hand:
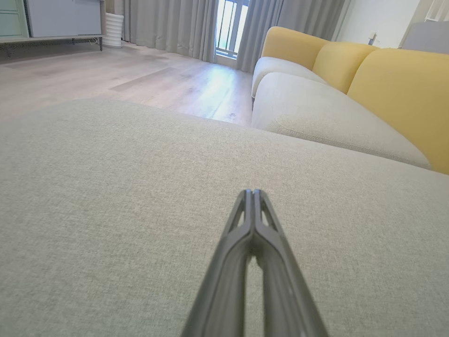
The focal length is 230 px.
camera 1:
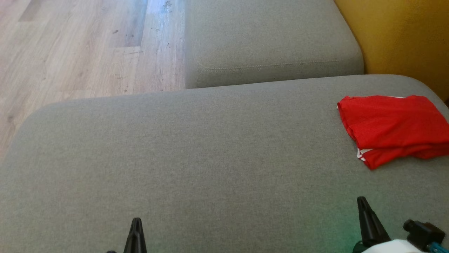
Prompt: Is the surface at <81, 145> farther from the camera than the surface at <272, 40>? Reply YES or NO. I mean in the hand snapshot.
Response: NO

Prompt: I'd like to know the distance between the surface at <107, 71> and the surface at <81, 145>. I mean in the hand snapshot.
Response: 2.02 m

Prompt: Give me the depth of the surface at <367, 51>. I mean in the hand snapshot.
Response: 1.46 m

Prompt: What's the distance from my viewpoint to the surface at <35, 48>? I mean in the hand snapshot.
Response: 2.16 m

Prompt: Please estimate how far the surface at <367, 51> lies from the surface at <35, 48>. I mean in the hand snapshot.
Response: 2.73 m

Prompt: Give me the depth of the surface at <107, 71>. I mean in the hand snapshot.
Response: 2.00 m

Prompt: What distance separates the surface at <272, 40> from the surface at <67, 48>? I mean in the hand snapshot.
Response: 2.07 m

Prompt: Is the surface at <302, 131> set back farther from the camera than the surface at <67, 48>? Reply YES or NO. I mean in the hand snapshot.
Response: NO

